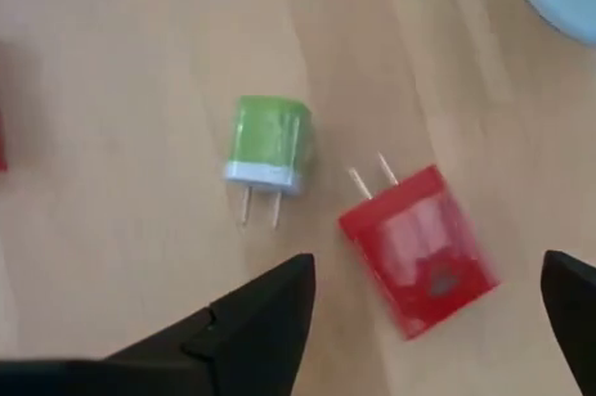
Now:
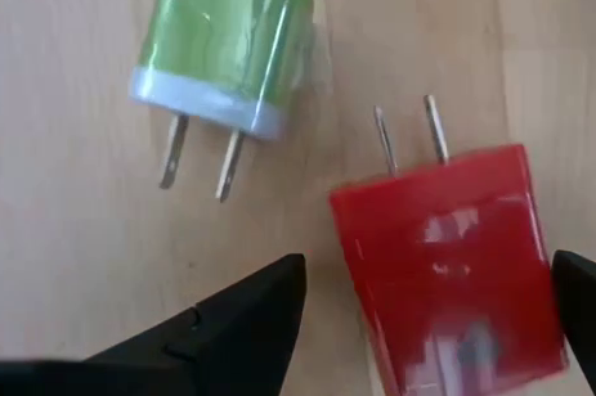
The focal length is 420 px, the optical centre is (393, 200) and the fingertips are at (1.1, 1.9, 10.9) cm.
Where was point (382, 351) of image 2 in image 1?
[388, 295]
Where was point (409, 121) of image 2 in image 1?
[374, 170]
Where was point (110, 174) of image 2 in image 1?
[209, 227]
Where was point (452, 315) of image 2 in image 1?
[421, 266]
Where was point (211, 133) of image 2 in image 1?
[263, 195]
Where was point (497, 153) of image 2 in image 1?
[422, 172]
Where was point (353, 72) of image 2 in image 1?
[338, 148]
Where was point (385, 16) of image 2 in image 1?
[351, 112]
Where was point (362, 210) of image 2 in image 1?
[357, 220]
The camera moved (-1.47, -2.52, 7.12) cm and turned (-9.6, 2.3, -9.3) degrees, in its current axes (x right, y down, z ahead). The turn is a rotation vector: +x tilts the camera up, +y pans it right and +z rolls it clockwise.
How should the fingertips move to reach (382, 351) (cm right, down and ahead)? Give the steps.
In image 1: (388, 295)
Lens distortion: small
With the camera's turn undone = (388, 295) rotated by (9.6, -2.3, 9.3) degrees = (362, 220)
Disparity in y = 220 − 351 = -131 px
Pixels from centre = 220 − 200 = 20 px
Depth = (focal length × move down − pixels from centre × move ahead) / disparity = (420 × (-2.52) − 20 × 7.12) / (-131) = (-1058.4 − 142.4) / (-131) = -1200.8 / (-131) = 9.2 cm
Right of the camera = (x − centre x) × depth / focal length = (382 − 393) × 9.2 / 420 = -0.2 cm
Down from the camera = (y − centre y) × depth / focal length = (351 − 200) × 9.2 / 420 = 3.3 cm
Offset = (right, down, depth) − fingertips = (-0.2, 3.3, 9.2) − (1.1, 1.9, 10.9) = (-1.3, 1.4, -1.7) cm
Would the fingertips close on that exact spot? yes
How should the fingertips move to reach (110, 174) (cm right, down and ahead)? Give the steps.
In image 1: (209, 227)
Lens distortion: small
With the camera's turn undone = (209, 227) rotated by (9.6, -2.3, 9.3) degrees = (191, 124)
Disparity in x = 191 − 110 = 81 px
Pixels from centre = 191 − 393 = -202 px
Depth = (focal length × move right − pixels from centre × move ahead) / disparity = (420 × (-1.47) − (-202) × 7.12) / 81 = (-617.4 − (-1438.24)) / 81 = 820.84 / 81 = 10.1 cm
Right of the camera = (x − centre x) × depth / focal length = (110 − 393) × 10.1 / 420 = -6.8 cm
Down from the camera = (y − centre y) × depth / focal length = (174 − 200) × 10.1 / 420 = -0.6 cm
Offset = (right, down, depth) − fingertips = (-6.8, -0.6, 10.1) − (1.1, 1.9, 10.9) = (-7.9, -2.5, -0.8) cm
Would the fingertips close on that exact spot? no
